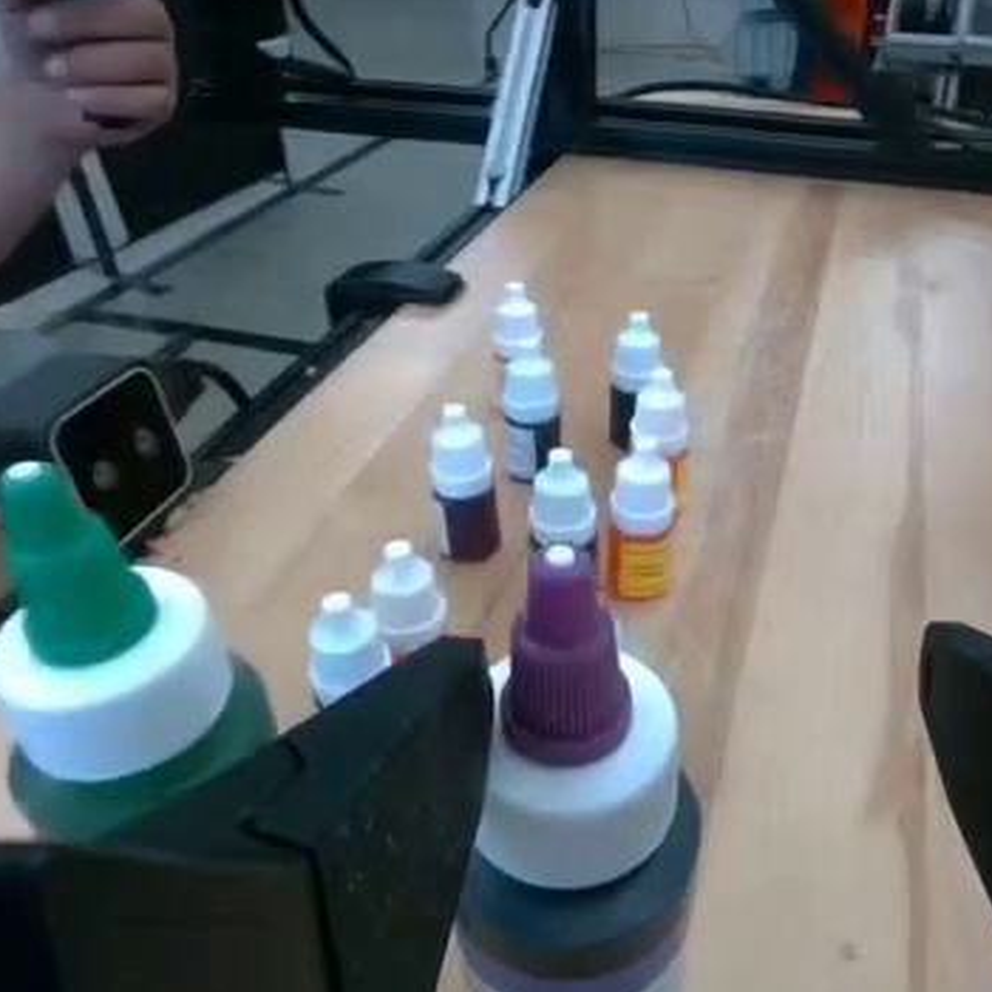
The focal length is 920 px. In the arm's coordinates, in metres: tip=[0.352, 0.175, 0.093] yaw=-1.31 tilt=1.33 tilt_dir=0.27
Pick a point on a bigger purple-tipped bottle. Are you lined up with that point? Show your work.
Bigger purple-tipped bottle: at (559, 752)
Where the gripper would land if it went straight down: (703, 802)
Offset right in the image: about -0.019 m
Offset up in the image: about -0.007 m (measured in the arm's xy plane; from this camera angle, the point appears above the landing spot)
Image right, in the arm's axes = (cos(yaw), sin(yaw)) = (cos(-1.31), sin(-1.31)) = (0.258, -0.966)
Image up, in the arm's axes = (-sin(yaw), cos(yaw)) = (0.966, 0.258)
Move = offset right * image right + offset up * image up = -0.019 * (0.258, -0.966) + (-0.007) * (0.966, 0.258) = (-0.012, 0.017) m
Target = tip + move = (0.352, 0.175) + (-0.012, 0.017) = (0.340, 0.192) m
Distance to move = sqrt((-0.012)^2 + 0.017^2) = 0.021 m
Lined up (within 0.02 m)? 0.021 >= 0.02, so no
